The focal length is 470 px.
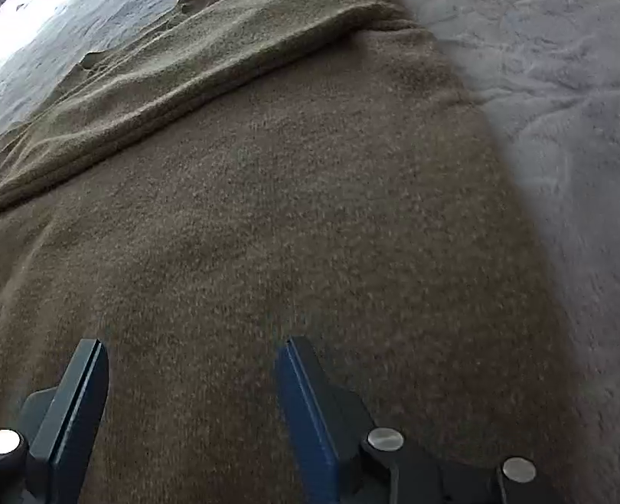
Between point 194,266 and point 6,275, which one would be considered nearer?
point 194,266

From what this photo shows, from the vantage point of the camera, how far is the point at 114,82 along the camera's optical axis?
0.273 m

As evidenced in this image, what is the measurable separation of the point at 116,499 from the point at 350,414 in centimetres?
8.6

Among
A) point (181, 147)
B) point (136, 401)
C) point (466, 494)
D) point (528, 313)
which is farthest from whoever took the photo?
point (181, 147)

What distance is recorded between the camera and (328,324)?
13.2 centimetres

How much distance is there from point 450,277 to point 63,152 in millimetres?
228

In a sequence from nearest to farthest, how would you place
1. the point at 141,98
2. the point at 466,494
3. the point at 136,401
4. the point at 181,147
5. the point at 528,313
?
the point at 466,494 < the point at 528,313 < the point at 136,401 < the point at 181,147 < the point at 141,98

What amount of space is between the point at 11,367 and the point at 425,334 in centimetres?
17.0

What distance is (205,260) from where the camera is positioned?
6.46 inches

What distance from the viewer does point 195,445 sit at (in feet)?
0.413

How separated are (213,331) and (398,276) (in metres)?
0.060

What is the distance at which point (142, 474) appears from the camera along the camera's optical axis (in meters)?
0.126

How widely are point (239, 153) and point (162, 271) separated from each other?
5.9 cm

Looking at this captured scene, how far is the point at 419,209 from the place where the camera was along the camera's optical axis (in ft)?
0.457

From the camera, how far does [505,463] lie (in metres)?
0.079

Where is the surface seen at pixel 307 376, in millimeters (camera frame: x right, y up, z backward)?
(0, -27, -102)

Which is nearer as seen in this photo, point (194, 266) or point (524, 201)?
point (524, 201)

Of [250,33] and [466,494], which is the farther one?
[250,33]

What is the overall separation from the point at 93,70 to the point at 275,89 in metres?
0.269

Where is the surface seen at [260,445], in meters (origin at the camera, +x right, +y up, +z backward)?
(-0.011, -0.052, -0.120)

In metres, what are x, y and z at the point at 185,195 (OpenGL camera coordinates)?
(-0.051, 0.023, -0.189)

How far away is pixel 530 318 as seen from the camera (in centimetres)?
11.1

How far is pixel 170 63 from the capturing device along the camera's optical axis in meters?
0.261
